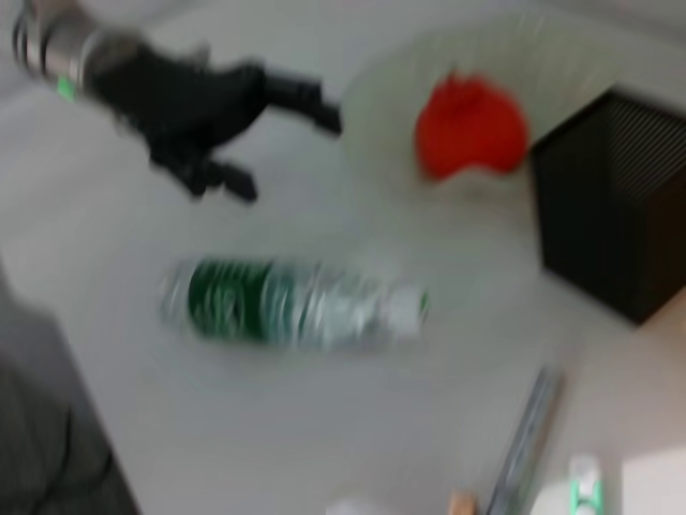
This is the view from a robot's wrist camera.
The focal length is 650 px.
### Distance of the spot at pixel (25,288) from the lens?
Approx. 56.3cm

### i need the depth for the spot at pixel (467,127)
Approx. 47.7cm

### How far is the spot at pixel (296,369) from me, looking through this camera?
Approx. 42.8cm

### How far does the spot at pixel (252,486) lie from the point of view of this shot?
Approx. 37.8cm

